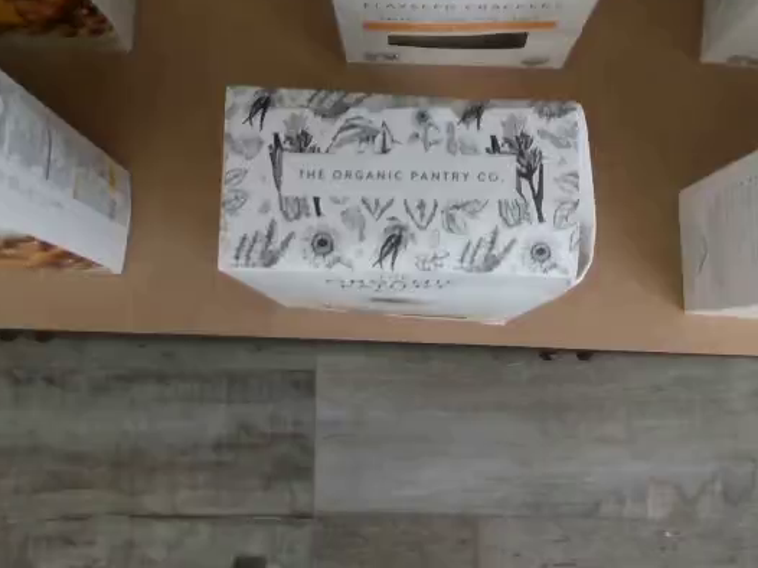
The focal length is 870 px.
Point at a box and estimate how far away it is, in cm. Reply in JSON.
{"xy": [382, 203], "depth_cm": 28.3}
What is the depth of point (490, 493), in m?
0.513
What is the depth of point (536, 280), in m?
0.288
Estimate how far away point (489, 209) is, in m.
0.279
